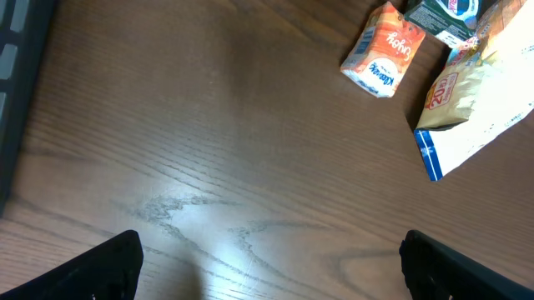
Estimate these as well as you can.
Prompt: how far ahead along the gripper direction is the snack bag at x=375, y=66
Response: Approx. 18.6 cm.

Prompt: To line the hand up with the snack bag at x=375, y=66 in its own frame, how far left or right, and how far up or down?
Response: You'd move 9.9 cm right and 3.3 cm up.

